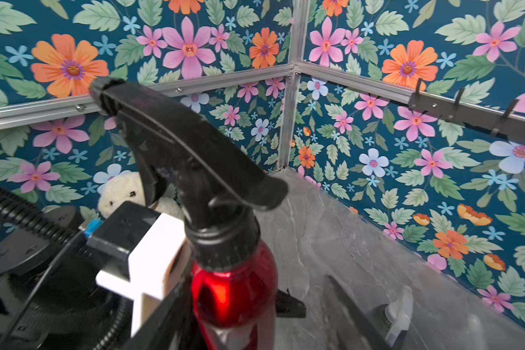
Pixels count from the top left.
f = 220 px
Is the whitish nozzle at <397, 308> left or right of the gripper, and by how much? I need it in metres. Right: 0.238 m.
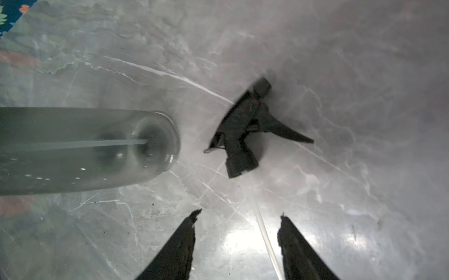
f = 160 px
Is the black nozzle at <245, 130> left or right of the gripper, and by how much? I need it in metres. Right: 0.012 m.
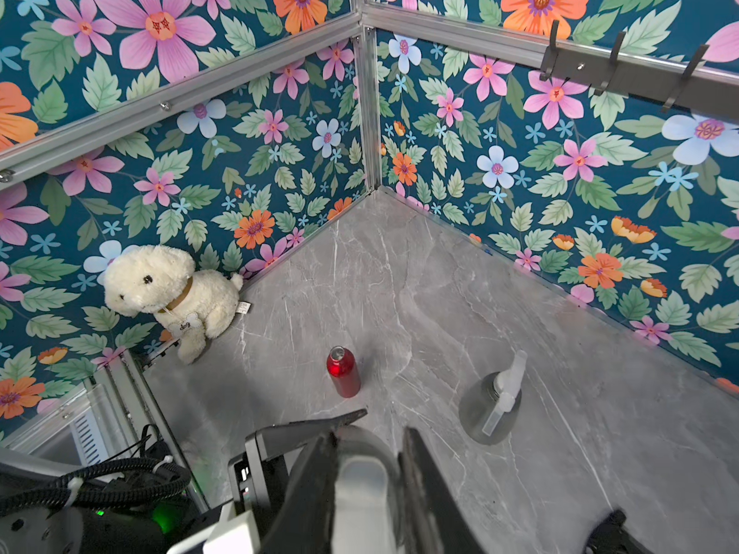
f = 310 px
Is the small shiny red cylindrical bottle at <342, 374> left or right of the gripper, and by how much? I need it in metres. Left: 0.029 m.
